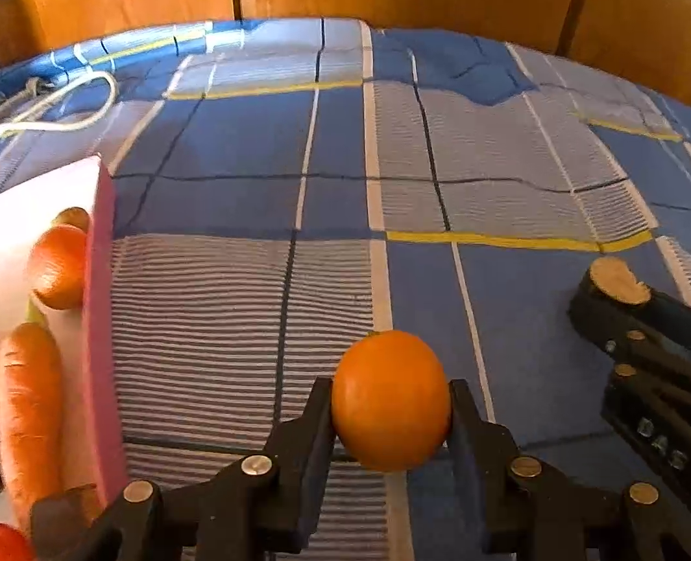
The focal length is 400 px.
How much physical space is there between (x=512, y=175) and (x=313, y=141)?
0.130m

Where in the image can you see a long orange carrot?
(28, 404)

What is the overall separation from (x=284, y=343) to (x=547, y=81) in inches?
13.55

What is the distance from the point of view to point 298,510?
0.222 feet

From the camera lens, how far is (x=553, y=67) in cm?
33.2

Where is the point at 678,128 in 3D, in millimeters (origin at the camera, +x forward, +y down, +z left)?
(303, -174, -363)

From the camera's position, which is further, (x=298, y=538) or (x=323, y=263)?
(x=323, y=263)

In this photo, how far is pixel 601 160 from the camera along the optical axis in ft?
0.742

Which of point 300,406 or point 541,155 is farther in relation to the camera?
point 541,155

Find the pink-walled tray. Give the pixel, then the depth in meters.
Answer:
[101, 326], 0.142 meters

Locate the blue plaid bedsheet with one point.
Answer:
(237, 299)

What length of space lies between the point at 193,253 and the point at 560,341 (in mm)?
178

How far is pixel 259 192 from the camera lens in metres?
0.217

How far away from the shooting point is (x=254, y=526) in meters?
0.062

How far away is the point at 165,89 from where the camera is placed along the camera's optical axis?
0.293 m

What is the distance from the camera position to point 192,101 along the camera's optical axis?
28.2 cm

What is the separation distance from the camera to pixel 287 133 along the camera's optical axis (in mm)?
253

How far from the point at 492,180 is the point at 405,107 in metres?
0.093

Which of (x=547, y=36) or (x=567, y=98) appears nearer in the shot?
(x=567, y=98)

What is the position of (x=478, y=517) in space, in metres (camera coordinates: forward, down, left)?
(0.065, 0.047, -0.025)
